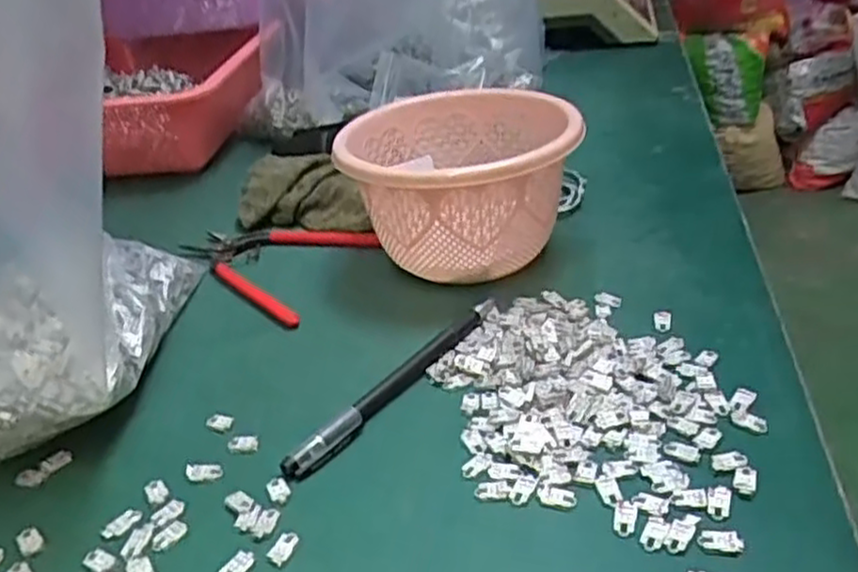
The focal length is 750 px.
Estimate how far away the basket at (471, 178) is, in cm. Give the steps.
Endpoints: (333, 141), (583, 140)
Real size ≈ 15.9 cm
Size in the image = √((583 − 333)² + (141 − 140)²) = 250 px
Distance = focal length × real size / size in the image = 750 × 15.9 / 250 = 47.7 cm
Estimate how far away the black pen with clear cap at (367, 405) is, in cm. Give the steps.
Endpoints: (284, 477), (480, 315)
Real size ≈ 12.8 cm
Size in the image = √((480 − 284)² + (477 − 315)²) = 254 px
Distance = focal length × real size / size in the image = 750 × 12.8 / 254 = 37.8 cm
